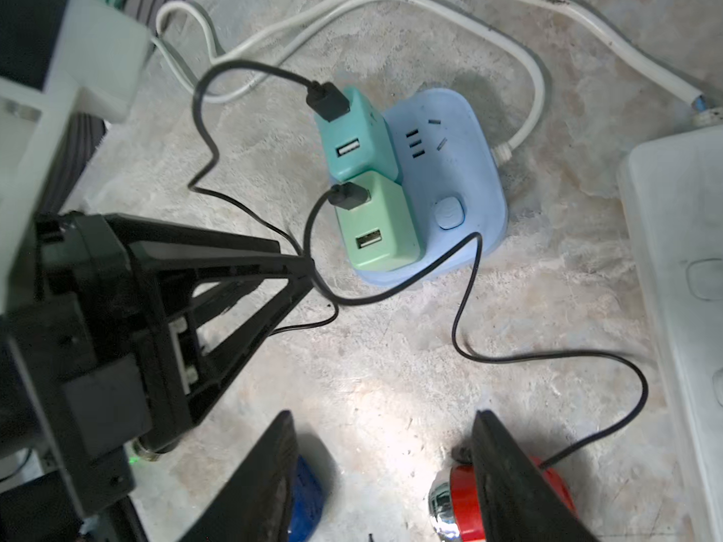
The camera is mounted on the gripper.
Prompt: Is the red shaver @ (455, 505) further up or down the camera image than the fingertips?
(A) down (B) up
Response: (A)

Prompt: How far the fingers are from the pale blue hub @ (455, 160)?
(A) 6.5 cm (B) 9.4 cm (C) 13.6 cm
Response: (C)

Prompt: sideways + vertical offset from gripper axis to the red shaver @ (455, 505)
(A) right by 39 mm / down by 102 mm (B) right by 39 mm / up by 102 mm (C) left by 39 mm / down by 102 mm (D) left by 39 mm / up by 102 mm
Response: (A)

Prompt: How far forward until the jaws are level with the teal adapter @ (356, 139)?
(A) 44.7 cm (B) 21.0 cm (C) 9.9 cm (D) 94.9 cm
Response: (C)

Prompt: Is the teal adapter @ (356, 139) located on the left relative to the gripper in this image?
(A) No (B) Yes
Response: (B)

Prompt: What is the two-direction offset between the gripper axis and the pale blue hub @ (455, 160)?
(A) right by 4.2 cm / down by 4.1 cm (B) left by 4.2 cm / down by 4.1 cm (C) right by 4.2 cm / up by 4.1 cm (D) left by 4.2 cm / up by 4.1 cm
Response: (C)

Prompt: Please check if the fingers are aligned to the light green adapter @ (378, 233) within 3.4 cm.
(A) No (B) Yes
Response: (B)

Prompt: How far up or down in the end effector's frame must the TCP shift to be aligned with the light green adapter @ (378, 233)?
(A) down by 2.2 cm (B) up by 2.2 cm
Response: (B)

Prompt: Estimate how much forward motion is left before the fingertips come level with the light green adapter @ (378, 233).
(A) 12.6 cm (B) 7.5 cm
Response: (B)

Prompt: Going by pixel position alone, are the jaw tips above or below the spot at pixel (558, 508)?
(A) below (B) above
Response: (B)

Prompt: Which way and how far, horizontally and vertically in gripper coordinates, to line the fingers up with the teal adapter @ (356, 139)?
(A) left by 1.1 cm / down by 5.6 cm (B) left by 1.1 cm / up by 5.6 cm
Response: (B)

